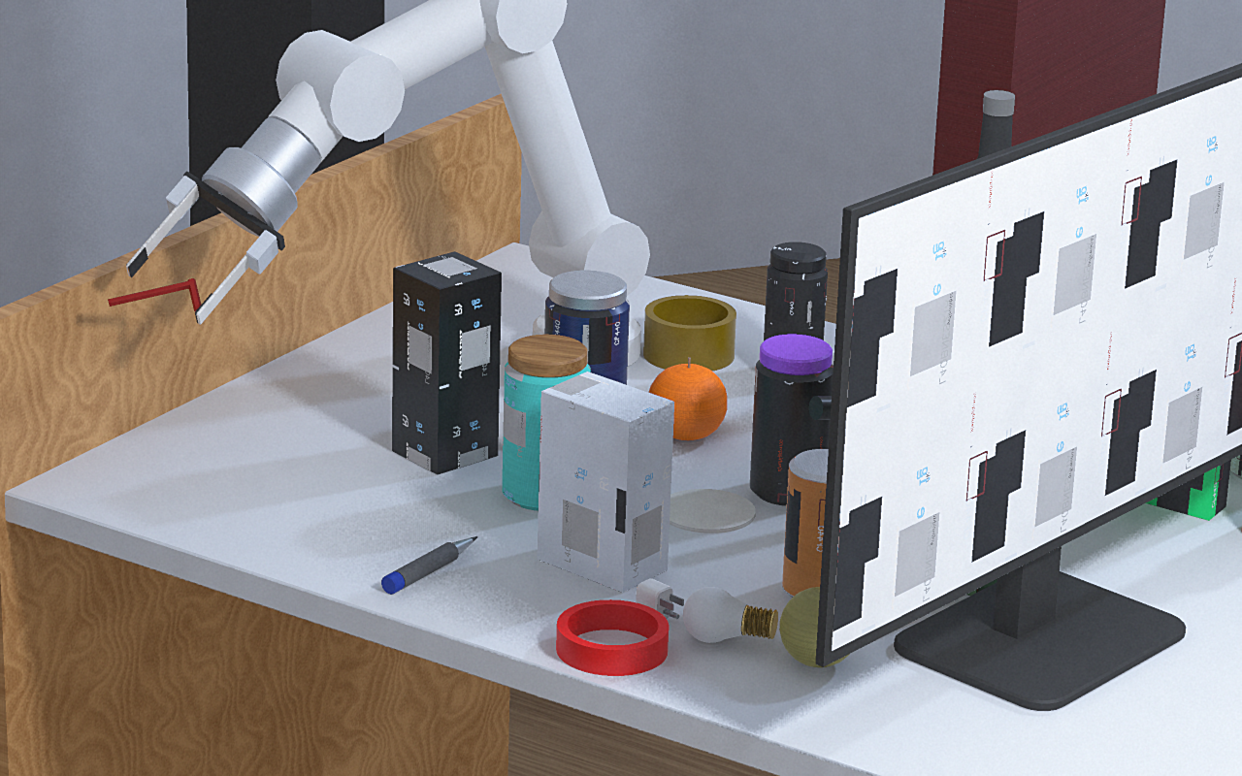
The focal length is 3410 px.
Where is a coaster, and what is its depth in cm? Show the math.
Pixel: (710, 510)
Edge pixels: (670, 511), (755, 511)
Size in pixels = 755 - 670 = 85 px
True size ≈ 7.7 cm
Depth = focal length · true size / size in pixels = 3410 · 7.7 / 85 = 308.9 cm
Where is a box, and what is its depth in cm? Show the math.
Pixel: (604, 480)
Edge pixels: (600, 583), (608, 380)
Size in pixels = √((608 - 600)² + (583 - 380)²) = 203 px
True size ≈ 17.7 cm
Depth = focal length · true size / size in pixels = 3410 · 17.7 / 203 = 297.3 cm
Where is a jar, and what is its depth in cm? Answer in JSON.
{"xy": [796, 290], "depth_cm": 335.1}
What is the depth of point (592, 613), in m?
2.87
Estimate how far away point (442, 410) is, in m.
3.14
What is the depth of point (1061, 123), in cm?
433.9
